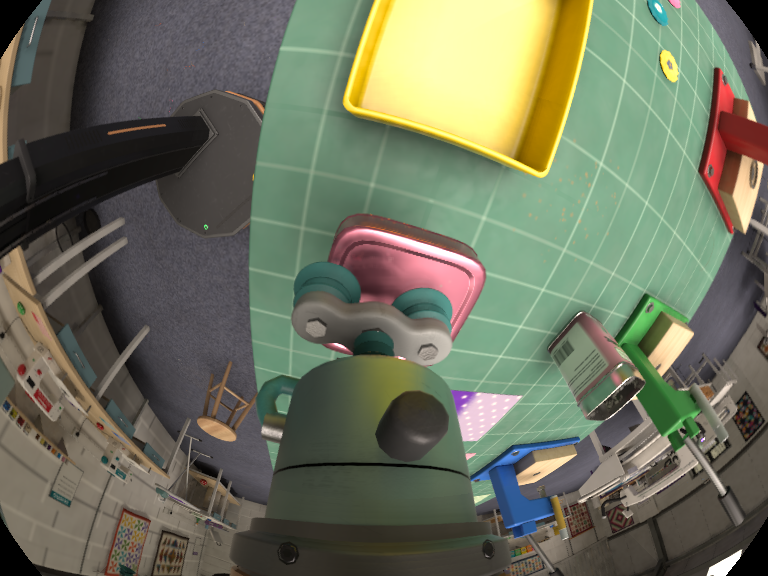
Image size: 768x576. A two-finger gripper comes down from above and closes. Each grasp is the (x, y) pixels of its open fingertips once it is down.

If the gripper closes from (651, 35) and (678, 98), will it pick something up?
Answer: Yes

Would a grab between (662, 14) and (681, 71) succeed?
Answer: No

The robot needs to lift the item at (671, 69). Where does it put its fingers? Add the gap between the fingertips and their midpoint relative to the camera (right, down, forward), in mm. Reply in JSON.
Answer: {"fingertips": [[656, 36], [675, 96]], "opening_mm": 76, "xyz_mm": [319, -250, 98]}

